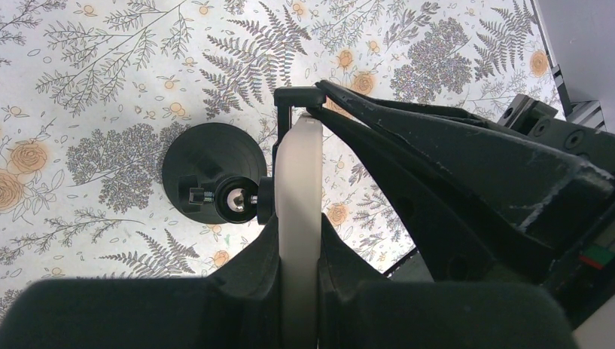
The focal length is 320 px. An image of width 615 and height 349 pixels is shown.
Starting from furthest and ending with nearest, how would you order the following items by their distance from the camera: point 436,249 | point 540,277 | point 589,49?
point 589,49 > point 436,249 > point 540,277

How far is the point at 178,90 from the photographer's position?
0.344 meters

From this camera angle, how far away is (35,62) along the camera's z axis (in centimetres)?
29.9

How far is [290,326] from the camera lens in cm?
9.2

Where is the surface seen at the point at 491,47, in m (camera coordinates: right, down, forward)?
(0.281, -0.193, 0.490)

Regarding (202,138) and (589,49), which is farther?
(589,49)

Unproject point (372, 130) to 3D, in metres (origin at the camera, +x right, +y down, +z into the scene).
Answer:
(0.028, -0.019, 0.141)

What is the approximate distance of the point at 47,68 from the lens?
0.303 metres

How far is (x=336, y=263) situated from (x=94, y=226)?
332 millimetres

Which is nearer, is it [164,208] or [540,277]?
[540,277]

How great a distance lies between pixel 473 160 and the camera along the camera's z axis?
0.102m

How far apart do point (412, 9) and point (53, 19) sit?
410 mm

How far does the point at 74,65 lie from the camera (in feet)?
1.017

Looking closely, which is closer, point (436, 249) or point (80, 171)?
point (436, 249)

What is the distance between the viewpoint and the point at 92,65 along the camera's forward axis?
0.315 m

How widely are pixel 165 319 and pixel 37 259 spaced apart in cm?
38.5

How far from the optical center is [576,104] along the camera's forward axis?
599 millimetres

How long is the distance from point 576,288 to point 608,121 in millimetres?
721

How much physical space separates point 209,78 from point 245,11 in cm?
8.5

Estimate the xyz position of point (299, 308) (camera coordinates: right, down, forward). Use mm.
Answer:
(-2, 38, 92)

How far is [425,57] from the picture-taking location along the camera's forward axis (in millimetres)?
450

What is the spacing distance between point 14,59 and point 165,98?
13.0 centimetres

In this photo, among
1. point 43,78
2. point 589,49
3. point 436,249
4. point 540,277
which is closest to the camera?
point 540,277
